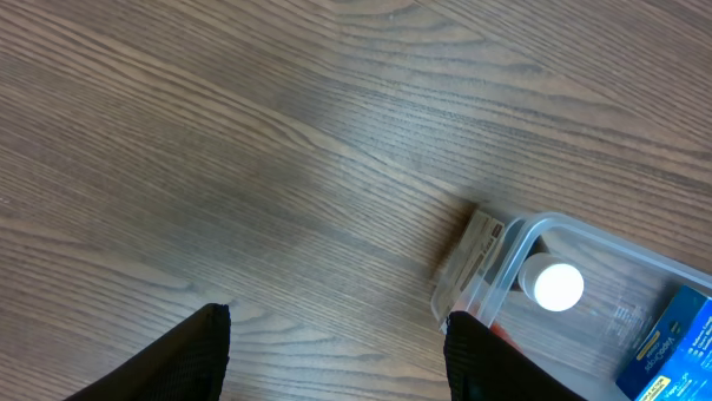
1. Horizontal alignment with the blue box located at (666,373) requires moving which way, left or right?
right
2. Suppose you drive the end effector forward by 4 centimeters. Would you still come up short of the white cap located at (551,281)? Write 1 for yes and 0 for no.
1
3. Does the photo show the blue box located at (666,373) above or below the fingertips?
below
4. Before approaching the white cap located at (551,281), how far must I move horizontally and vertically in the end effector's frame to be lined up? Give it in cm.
12.4 to the right, 7.1 down
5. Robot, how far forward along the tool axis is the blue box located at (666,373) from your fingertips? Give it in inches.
6.1
